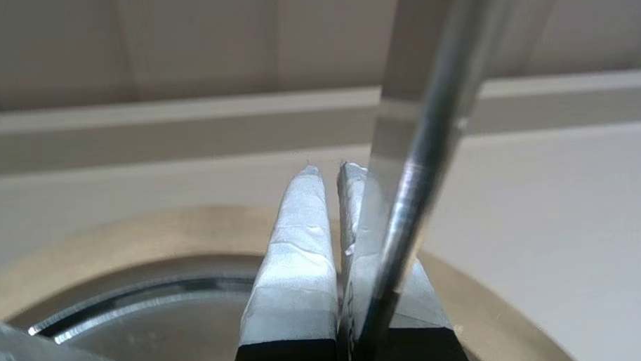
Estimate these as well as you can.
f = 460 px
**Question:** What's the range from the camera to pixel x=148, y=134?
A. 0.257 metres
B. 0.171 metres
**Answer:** A

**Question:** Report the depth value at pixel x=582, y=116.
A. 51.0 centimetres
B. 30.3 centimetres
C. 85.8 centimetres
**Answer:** B

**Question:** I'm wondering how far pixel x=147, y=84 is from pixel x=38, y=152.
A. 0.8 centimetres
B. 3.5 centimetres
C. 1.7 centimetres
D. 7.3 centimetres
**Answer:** D

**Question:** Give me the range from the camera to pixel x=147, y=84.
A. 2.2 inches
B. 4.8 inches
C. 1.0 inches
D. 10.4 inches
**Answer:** D

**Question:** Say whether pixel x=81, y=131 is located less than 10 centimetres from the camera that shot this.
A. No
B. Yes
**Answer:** A

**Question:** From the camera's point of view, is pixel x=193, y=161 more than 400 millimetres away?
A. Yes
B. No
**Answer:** B

